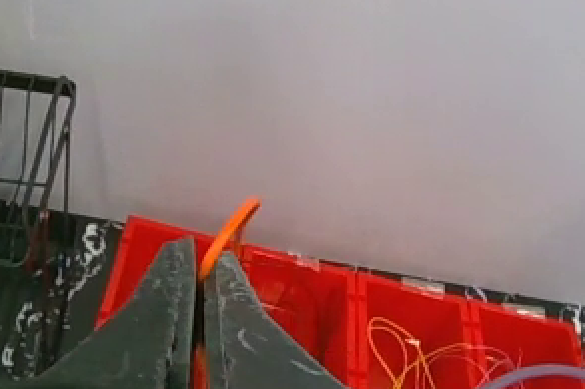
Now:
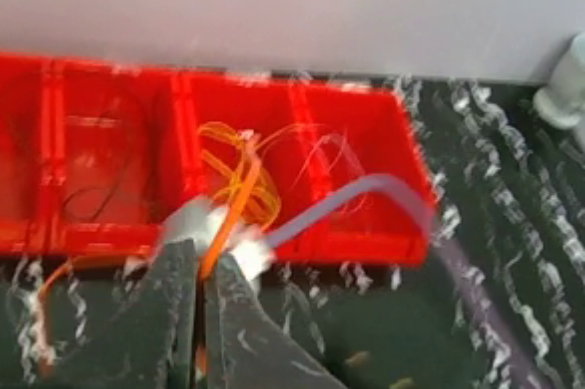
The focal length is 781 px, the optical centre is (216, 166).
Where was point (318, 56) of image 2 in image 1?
[494, 276]
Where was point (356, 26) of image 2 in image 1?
[536, 253]
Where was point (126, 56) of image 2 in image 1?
[309, 253]
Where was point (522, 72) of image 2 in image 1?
out of view
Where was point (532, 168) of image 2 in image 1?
out of view
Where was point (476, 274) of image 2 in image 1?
out of view
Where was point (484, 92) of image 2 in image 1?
out of view
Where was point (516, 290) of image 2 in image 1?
out of view
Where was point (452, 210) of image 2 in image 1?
out of view
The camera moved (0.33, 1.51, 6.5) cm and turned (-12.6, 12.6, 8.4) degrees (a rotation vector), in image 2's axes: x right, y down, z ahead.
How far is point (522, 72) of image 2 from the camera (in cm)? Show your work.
In image 1: out of view, so can't triangulate
Estimated depth ~ 101.8 cm
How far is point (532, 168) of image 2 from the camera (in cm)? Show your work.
In image 1: out of view, so can't triangulate
Estimated depth ~ 93.6 cm
